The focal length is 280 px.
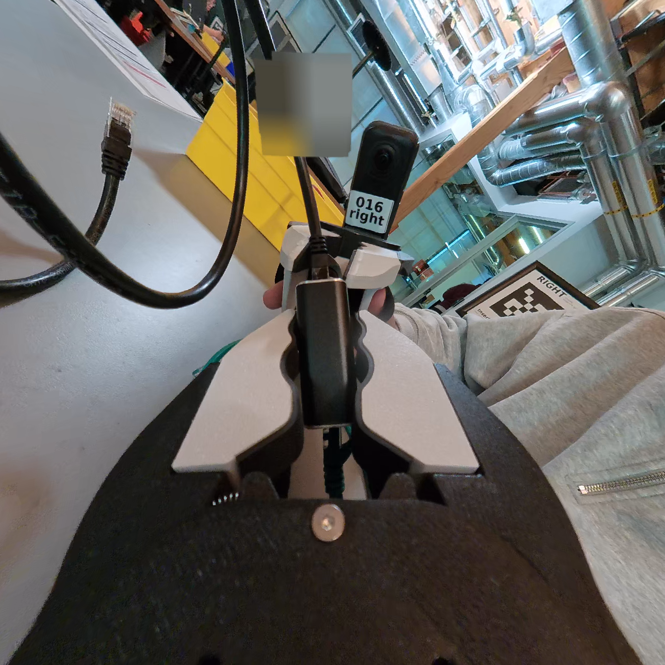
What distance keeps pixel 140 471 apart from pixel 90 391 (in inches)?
3.06

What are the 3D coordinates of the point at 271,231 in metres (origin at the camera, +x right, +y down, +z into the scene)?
(-0.092, -0.152, 0.419)

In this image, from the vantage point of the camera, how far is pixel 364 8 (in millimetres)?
4233

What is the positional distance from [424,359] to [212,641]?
0.081m

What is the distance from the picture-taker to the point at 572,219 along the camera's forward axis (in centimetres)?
279.9

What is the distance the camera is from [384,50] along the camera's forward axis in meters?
2.512

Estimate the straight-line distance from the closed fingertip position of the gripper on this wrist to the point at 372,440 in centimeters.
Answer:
8.4

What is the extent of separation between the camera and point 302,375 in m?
0.109

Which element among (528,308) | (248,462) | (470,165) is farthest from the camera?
(470,165)

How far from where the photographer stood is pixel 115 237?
17.9 centimetres

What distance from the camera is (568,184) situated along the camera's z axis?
3.171 meters

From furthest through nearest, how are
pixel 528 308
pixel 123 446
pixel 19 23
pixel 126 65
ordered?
1. pixel 528 308
2. pixel 126 65
3. pixel 19 23
4. pixel 123 446

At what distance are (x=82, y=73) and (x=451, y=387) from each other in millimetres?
460

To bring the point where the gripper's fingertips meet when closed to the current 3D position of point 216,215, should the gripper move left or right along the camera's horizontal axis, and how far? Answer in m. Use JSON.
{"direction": "left", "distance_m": 0.137}

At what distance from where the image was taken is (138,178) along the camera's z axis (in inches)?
9.70

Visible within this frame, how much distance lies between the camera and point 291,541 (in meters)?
0.047

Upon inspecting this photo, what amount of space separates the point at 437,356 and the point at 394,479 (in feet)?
1.267

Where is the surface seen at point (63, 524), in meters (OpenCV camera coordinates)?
(-0.083, 0.059, 0.086)

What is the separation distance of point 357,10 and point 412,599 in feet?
22.370

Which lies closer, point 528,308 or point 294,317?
point 294,317

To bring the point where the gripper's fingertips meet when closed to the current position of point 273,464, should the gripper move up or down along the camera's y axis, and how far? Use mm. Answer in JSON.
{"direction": "down", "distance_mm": 43}

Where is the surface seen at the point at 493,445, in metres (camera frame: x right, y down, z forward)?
(0.039, 0.027, 0.067)

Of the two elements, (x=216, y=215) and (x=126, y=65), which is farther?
(x=126, y=65)

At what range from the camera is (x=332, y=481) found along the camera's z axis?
112mm

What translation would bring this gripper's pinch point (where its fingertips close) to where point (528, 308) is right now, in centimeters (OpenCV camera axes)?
(60.6, -6.5, 71.9)

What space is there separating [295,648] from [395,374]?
0.063 m

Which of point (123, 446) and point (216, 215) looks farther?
point (216, 215)
